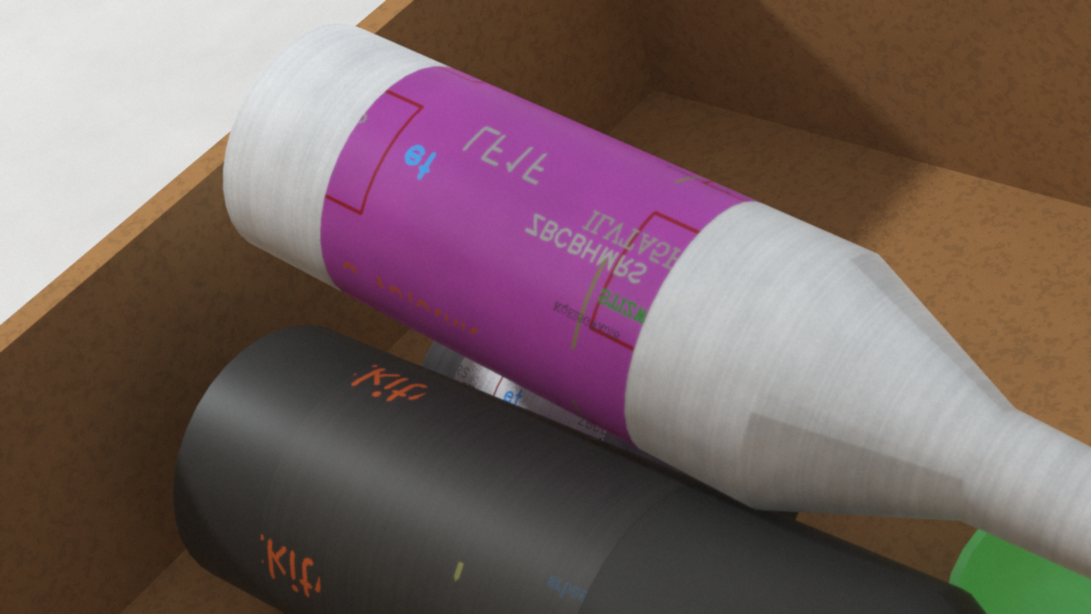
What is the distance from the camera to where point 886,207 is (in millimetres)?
721

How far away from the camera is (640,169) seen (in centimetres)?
52.6

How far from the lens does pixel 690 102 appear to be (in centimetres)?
79.8

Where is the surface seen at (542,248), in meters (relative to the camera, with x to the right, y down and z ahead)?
(-0.001, -0.016, 0.515)

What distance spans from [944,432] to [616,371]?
0.284 feet

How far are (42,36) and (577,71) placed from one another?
33.9 cm

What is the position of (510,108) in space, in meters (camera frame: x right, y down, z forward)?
(-0.010, -0.057, 0.549)

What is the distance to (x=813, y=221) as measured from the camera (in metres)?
0.724

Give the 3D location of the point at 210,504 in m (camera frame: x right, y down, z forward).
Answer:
(-0.102, 0.060, 0.582)

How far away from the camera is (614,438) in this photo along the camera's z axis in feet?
1.976

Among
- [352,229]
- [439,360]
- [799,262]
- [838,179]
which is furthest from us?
[838,179]

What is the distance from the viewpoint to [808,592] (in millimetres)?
479

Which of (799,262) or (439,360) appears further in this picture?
(439,360)

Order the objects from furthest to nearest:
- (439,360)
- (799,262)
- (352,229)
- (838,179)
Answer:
(838,179)
(439,360)
(352,229)
(799,262)

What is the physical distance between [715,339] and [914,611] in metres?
0.083

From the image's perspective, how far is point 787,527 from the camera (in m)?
0.507

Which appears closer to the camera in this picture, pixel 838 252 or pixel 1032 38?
pixel 838 252

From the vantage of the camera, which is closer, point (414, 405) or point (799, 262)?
point (799, 262)

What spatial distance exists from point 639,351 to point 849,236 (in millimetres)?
235

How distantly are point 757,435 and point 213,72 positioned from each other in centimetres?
49.2

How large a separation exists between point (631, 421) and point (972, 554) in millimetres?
121

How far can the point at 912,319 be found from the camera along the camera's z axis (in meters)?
0.491

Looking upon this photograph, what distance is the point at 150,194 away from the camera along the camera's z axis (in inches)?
33.21
